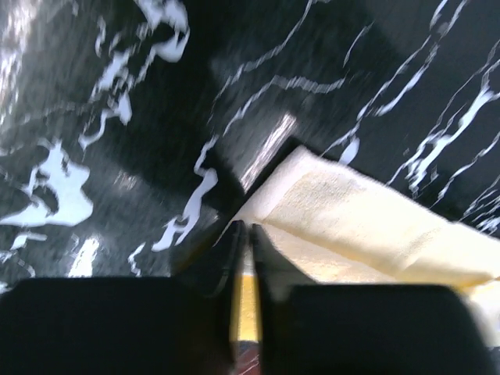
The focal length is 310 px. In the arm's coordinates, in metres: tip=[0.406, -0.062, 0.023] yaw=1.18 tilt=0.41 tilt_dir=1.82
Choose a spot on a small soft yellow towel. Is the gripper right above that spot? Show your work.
Small soft yellow towel: at (344, 226)
Where the gripper would land: (247, 229)
Error right in the image ~ 0.065 m
Error up in the image ~ -0.023 m
Image right, in the arm's axes = (cos(yaw), sin(yaw)) = (cos(1.18), sin(1.18)) = (0.381, 0.925)
Image up, in the arm's axes = (-sin(yaw), cos(yaw)) = (-0.925, 0.381)
Move = error right * image right + error up * image up = 0.065 * (0.381, 0.925) + (-0.023) * (-0.925, 0.381) = (0.046, 0.051) m
Goal = tip + move = (0.406, -0.062) + (0.046, 0.051) = (0.452, -0.011) m
Distance to move = sqrt(0.046**2 + 0.051**2) = 0.069 m
Lined up (within 0.02 m)? 0.069 >= 0.02, so no
